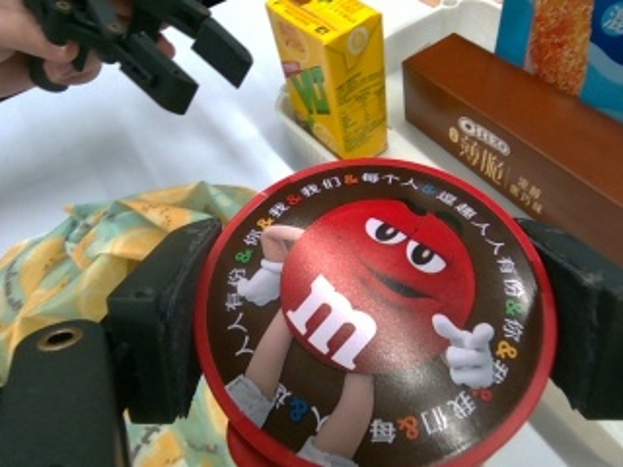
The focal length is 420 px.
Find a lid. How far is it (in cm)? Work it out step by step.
Location: (372, 277)
Endpoints: (195, 313), (553, 313)
Apparent span = 553 - 195 = 358 px
Actual span ≈ 6.8 cm
Depth = focal length * actual span / apparent span = 420 * 6.8 / 358 = 8.0 cm
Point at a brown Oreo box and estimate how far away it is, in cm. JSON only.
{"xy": [594, 179], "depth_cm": 21.2}
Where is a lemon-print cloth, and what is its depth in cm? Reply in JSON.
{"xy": [49, 283], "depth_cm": 24.6}
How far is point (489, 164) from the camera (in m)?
0.270
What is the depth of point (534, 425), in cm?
20.4
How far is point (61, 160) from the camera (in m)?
0.369
